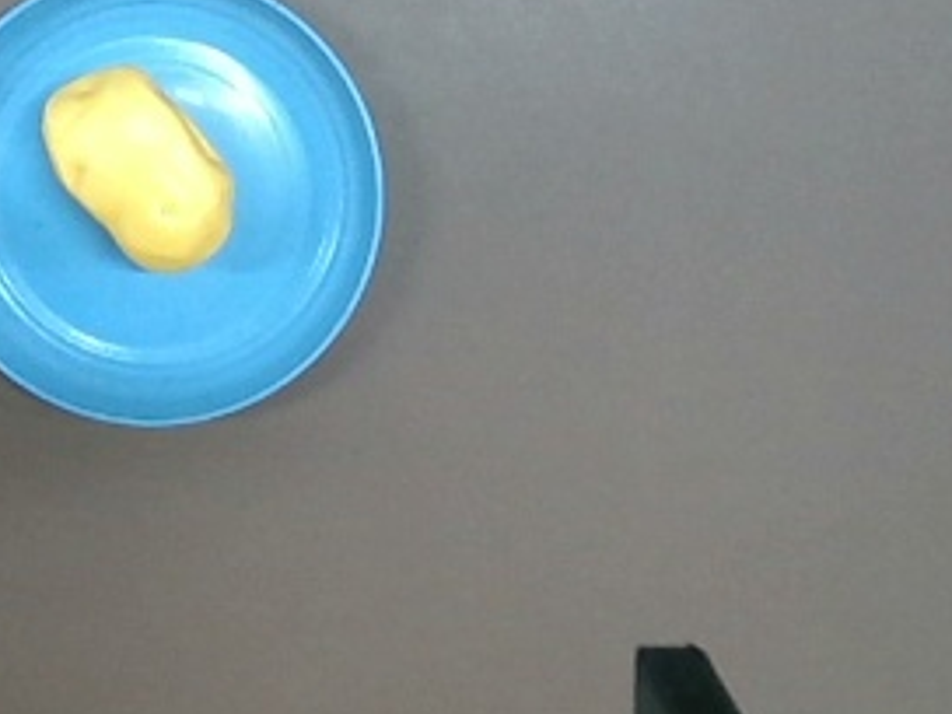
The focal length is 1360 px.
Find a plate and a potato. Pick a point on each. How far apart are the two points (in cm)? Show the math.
Plate: pixel (96, 334), depth: about 59.2 cm
Potato: pixel (134, 159), depth: about 54.3 cm
Difference in the image plane: about 7.9 cm
Depth difference = 59.2 - 54.3 = 4.9 cm
Distance = sqrt(difference in the image plane^2 + depth difference^2) = sqrt(7.9^2 + 4.9^2) = 9.3 cm
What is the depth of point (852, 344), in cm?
61.6
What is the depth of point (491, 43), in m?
0.598
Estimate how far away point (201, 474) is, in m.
0.610
